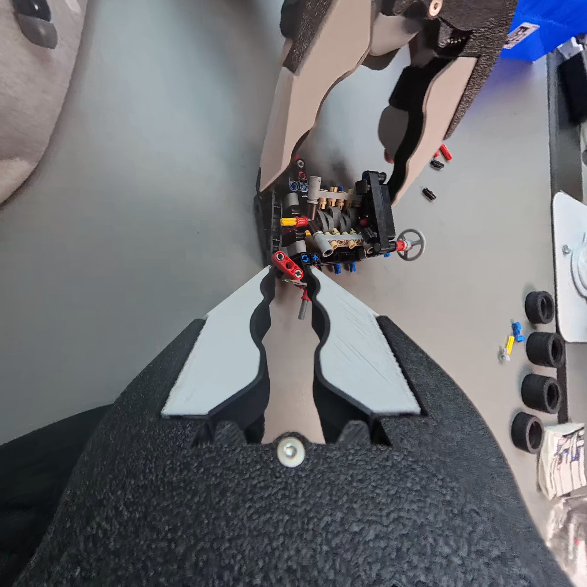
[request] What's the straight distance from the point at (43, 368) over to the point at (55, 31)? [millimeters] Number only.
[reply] 163
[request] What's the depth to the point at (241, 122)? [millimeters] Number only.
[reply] 179
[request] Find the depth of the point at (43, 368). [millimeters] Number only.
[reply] 126
